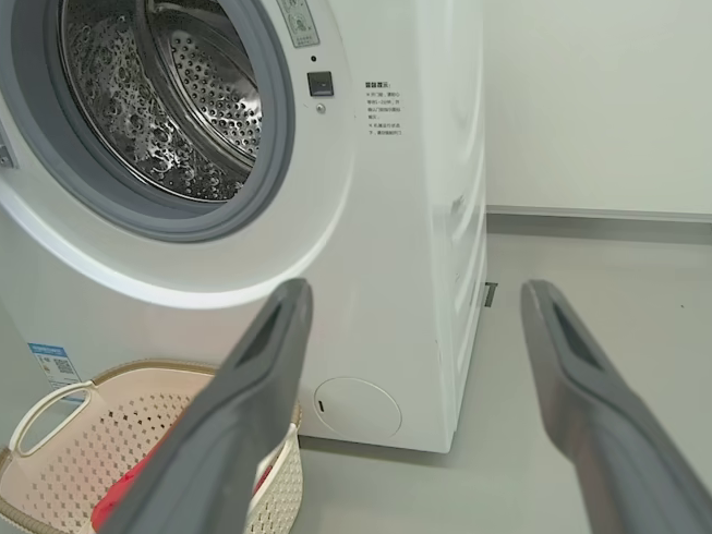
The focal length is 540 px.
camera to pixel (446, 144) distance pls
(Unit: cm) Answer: 57.9 centimeters
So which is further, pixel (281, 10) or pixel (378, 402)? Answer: Pixel (378, 402)
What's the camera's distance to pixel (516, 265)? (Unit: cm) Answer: 113.8 centimeters
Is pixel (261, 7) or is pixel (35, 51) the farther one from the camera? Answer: Pixel (35, 51)
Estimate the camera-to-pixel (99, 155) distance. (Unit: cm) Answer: 65.4 centimeters
